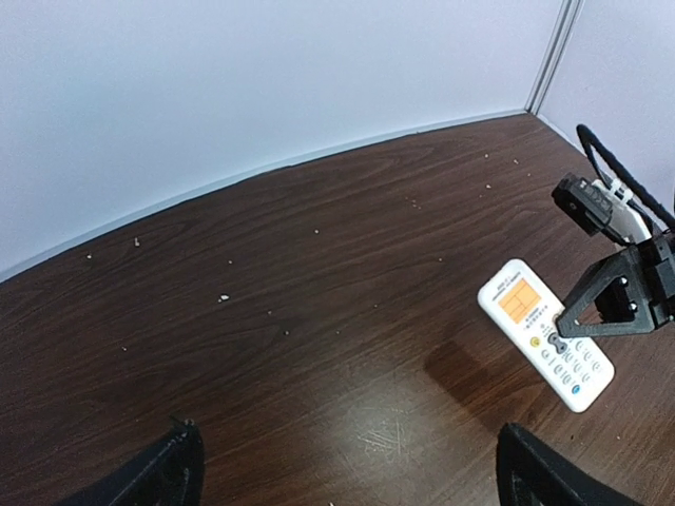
Question: Tell me the distance from the viewpoint to the point at (69,190). Answer in centimetres. Just the number.
Answer: 36.7

Question: is the point at (369,382) closer than 56 cm to the camera
(Y/N)
Answer: Y

Question: How much farther from the camera is the point at (484,57) than the point at (366,339), in centimetres? Just the number.
Answer: 20.5

Question: Compute the depth of the point at (406,98) in camera coordinates. Answer in centimetres. Just the number.
Answer: 55.6

Question: Give me the direct distance from the point at (484,57) to the point at (366,339). Answer in centimetres. Just the number.
Answer: 56.4

Question: Depth estimate for the point at (209,142), please. Answer in centimetres. Just the number.
Answer: 44.3

